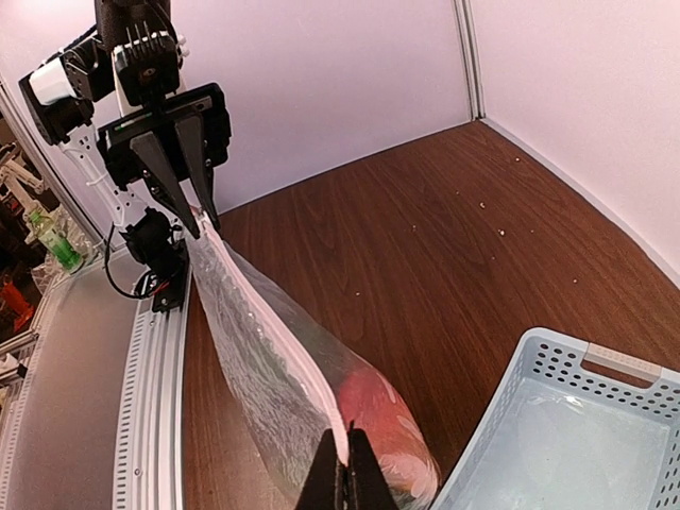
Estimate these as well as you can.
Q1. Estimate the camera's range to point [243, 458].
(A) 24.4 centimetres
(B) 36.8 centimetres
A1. B

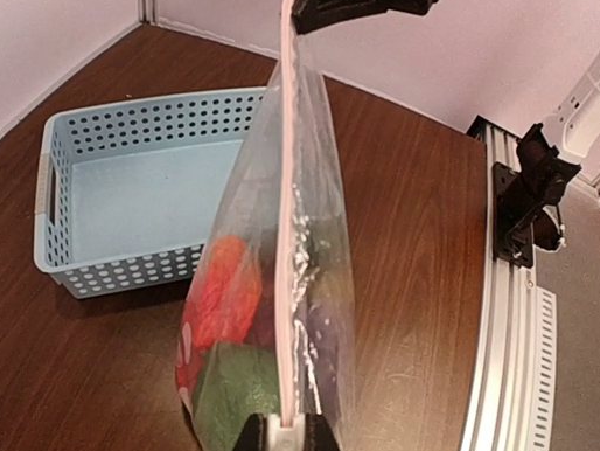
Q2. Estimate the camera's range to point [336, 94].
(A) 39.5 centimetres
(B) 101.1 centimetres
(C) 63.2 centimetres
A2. C

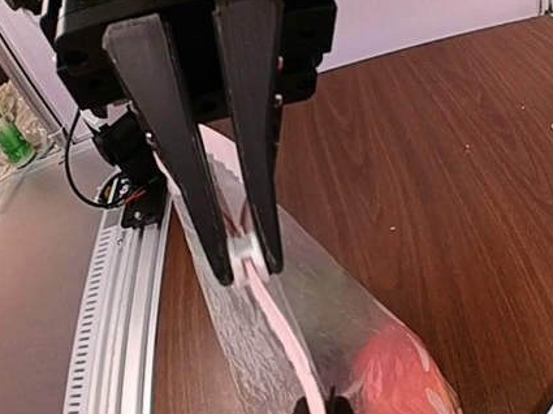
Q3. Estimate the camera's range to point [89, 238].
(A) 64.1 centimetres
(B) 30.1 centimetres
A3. A

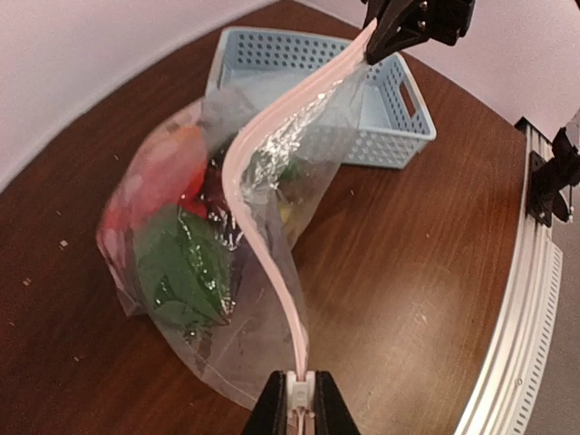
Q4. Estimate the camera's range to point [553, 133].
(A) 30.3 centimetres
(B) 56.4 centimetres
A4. B

